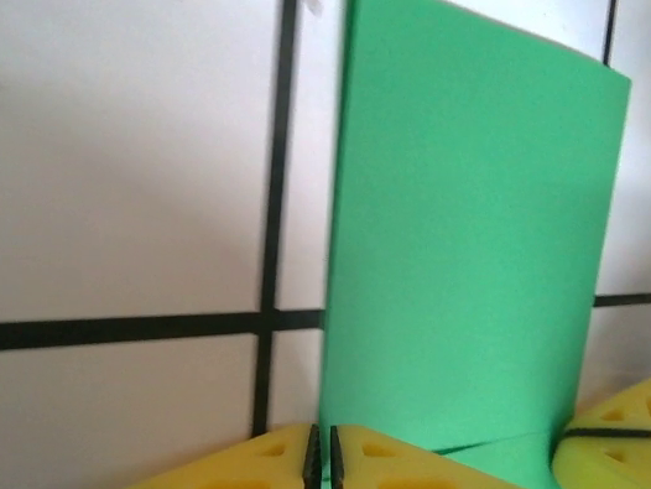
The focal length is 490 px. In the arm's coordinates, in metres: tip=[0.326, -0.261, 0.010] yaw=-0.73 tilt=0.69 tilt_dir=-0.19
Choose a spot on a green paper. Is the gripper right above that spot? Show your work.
Green paper: pixel (480, 135)
Spot straight below the gripper: (318, 441)
Offset right in the image ≈ 0.043 m
Offset up in the image ≈ 0.061 m
Image right, in the arm's axes = (cos(yaw), sin(yaw)) = (cos(-0.73), sin(-0.73)) = (0.745, -0.667)
Image up, in the arm's axes = (-sin(yaw), cos(yaw)) = (0.667, 0.745)
Move = offset right × image right + offset up × image up = 0.043 × (0.745, -0.667) + 0.061 × (0.667, 0.745) = (0.073, 0.017) m
Goal = tip + move = (0.326, -0.261) + (0.073, 0.017) = (0.399, -0.244) m
Distance to move = √(0.073² + 0.017²) = 0.075 m
Lined up (within 0.02 m)? 0.075 ≥ 0.02, so no
